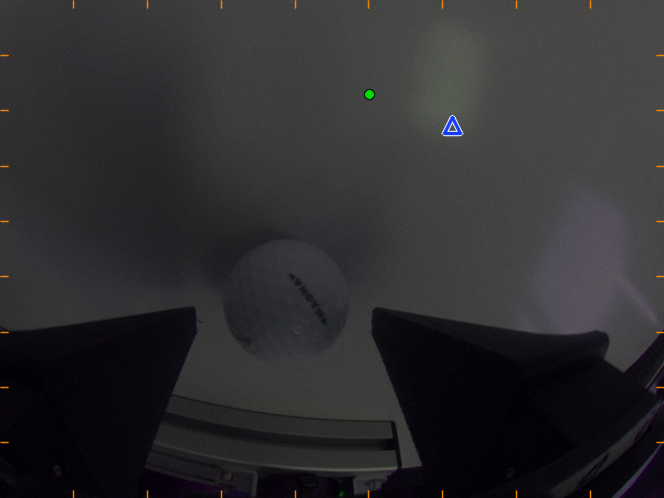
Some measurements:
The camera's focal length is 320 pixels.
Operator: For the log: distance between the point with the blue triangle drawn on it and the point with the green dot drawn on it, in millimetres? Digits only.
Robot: 32
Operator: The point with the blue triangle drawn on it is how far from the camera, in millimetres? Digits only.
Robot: 101
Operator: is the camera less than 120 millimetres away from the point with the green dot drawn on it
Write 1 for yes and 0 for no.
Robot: 1
